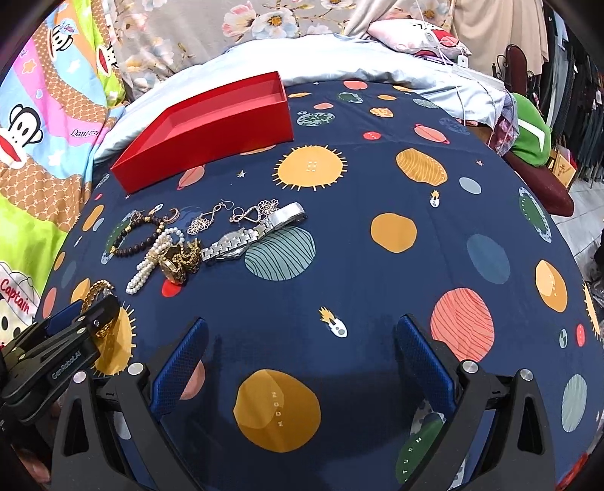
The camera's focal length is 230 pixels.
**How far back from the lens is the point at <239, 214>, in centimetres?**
approximately 18.8 cm

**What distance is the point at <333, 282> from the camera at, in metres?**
approximately 0.140 m

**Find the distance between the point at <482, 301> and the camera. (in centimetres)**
approximately 11.5 cm

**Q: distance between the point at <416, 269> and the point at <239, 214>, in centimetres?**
approximately 14.2 cm

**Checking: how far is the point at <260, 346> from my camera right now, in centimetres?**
approximately 12.3 cm

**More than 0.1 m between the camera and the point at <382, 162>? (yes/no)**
yes

